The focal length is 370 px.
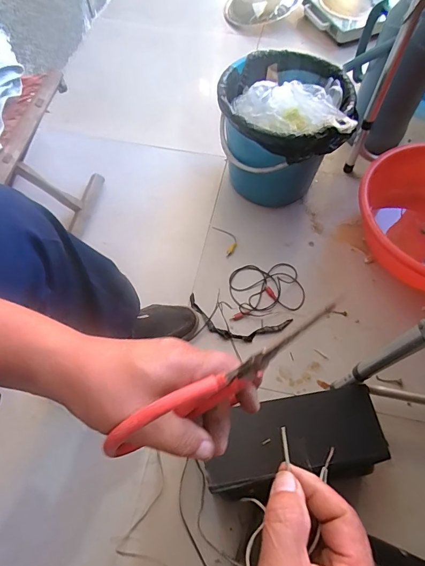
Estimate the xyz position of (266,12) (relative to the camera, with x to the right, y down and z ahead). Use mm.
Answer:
(172, -869, 1191)

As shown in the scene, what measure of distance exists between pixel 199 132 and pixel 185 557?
56.71 inches

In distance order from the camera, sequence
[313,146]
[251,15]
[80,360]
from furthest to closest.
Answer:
[251,15]
[313,146]
[80,360]

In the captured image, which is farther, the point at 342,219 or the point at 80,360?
the point at 342,219

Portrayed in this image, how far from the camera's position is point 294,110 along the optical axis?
0.758m

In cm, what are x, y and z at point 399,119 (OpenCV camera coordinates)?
(45.0, -39.4, 89.5)

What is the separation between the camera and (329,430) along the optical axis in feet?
1.912

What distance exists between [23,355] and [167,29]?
1.460 metres

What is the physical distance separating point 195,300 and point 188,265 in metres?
0.094

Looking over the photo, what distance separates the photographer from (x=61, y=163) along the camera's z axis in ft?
3.208

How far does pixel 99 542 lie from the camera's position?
0.624 meters

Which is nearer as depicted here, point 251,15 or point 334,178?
point 334,178

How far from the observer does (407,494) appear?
64.6cm

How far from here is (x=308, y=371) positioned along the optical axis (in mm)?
743

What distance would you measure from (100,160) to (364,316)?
30.14 inches

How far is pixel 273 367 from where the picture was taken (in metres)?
0.744

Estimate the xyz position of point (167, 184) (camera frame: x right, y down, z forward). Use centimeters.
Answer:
(-11.9, -25.9, 98.1)

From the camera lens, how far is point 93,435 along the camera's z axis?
71.4cm

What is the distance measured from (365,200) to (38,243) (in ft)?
2.061

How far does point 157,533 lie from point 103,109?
132.0cm

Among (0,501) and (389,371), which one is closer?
(0,501)

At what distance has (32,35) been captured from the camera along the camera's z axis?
40.06 inches

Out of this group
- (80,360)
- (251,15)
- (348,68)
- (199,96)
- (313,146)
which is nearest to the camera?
(80,360)
